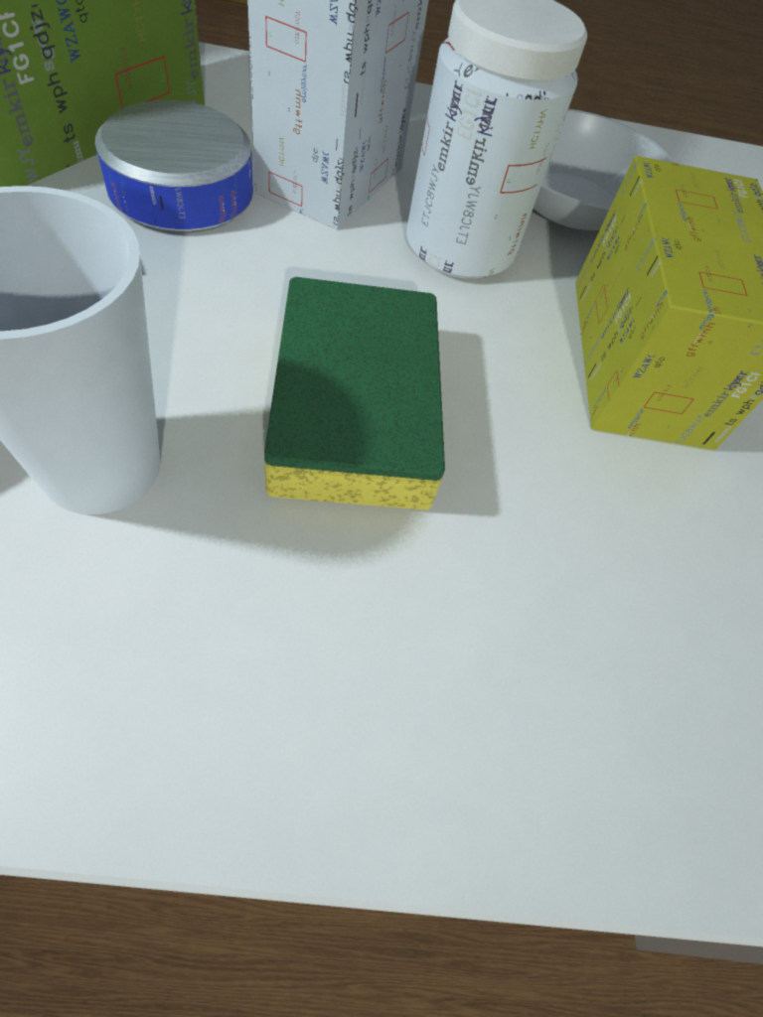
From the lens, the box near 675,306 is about 25.4cm away.
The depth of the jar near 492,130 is 29.7cm.
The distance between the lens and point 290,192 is 37.7cm.
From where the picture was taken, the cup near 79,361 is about 18.3cm away.
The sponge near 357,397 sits 27.1cm from the camera.
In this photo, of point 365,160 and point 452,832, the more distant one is point 365,160.
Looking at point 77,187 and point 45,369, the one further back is point 77,187.
